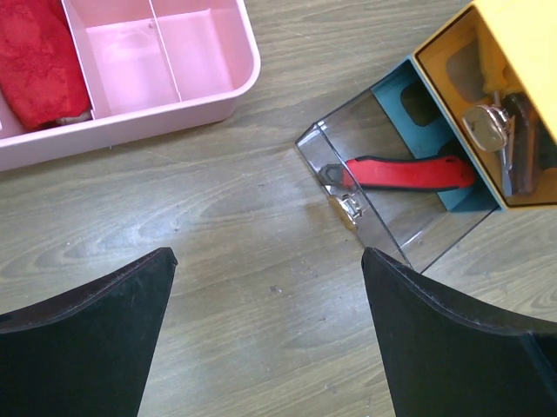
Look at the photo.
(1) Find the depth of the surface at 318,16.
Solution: 35.6 cm
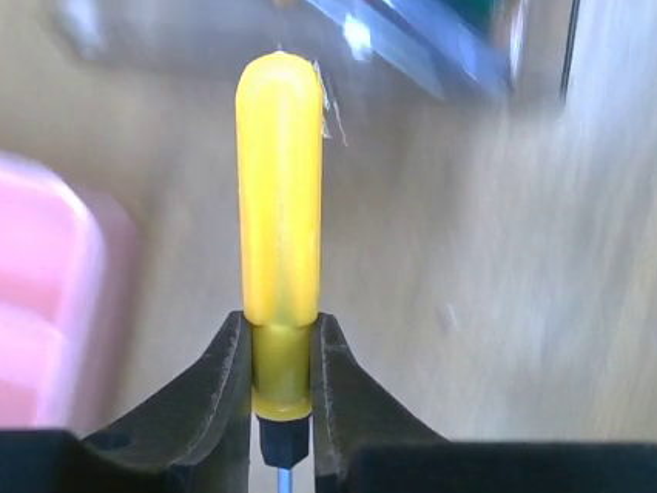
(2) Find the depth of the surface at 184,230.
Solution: 31.9 cm
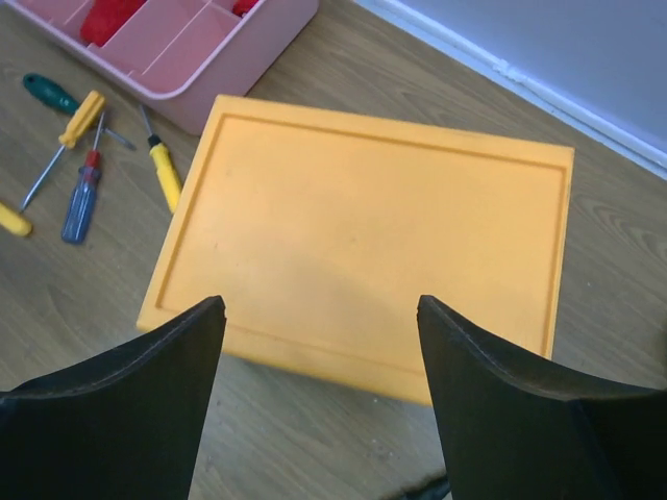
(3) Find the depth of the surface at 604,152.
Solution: 38.8 cm
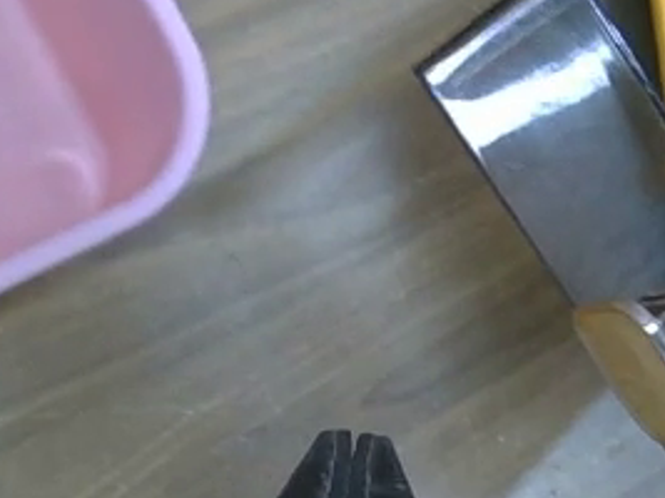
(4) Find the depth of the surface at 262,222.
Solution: 28.8 cm
